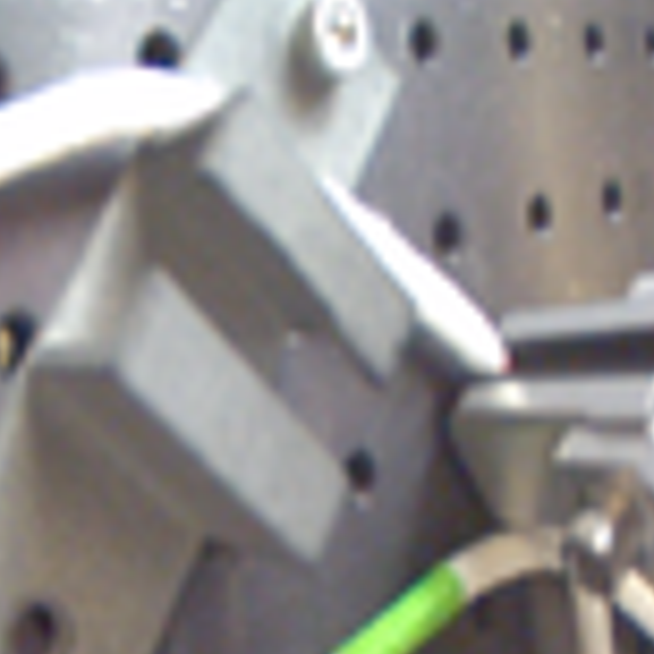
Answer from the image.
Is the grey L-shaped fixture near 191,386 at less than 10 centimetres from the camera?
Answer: yes
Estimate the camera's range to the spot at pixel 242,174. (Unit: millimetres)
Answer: about 91 millimetres
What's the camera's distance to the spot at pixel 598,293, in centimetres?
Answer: about 17.2 centimetres
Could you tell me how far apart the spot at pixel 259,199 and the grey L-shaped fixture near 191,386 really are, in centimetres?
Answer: about 1.7 centimetres
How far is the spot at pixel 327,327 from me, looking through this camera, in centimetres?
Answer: about 10.1 centimetres
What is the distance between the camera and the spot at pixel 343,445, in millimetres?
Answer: about 132 millimetres
